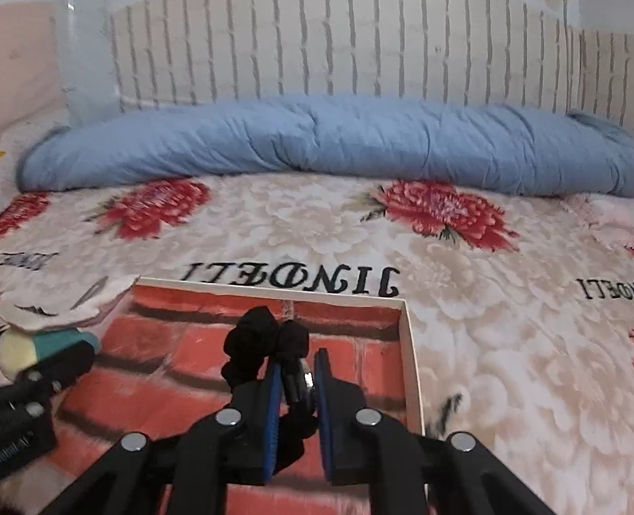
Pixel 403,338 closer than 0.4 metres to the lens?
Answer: Yes
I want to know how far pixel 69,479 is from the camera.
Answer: 0.146 metres
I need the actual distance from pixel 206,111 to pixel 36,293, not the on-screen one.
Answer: 0.607 metres
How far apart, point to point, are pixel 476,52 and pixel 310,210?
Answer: 0.903 metres
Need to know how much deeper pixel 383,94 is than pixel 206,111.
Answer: 0.217 metres
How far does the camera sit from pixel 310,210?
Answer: 0.533 metres
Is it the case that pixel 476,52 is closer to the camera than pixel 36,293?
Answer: No
